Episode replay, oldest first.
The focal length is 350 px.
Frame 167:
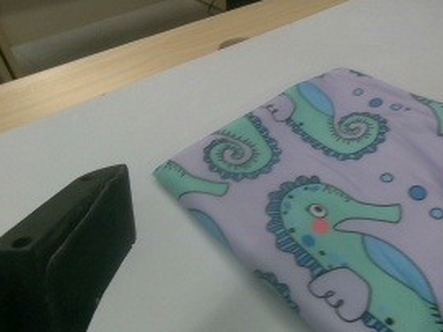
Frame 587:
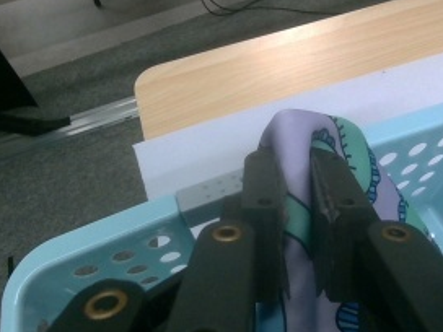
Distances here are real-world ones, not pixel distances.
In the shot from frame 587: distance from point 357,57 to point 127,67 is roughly 107.2 cm
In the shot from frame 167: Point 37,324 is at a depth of 6.5 cm.
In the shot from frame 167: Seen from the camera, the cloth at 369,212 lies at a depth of 16.4 cm.
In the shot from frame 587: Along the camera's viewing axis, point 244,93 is 29.9 cm out.
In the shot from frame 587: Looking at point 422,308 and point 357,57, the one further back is point 357,57.
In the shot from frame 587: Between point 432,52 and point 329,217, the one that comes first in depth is point 329,217.
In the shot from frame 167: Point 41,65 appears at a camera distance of 154.8 cm.
